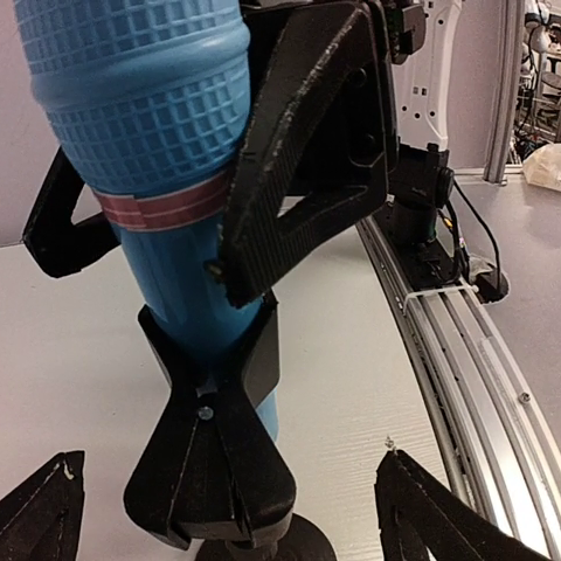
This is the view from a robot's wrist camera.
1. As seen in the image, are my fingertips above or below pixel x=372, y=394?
below
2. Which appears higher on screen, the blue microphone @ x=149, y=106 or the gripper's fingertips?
the blue microphone @ x=149, y=106
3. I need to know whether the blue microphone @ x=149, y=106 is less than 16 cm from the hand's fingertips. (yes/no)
yes
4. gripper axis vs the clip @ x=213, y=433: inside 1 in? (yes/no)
yes
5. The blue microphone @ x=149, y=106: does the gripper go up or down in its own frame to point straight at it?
up
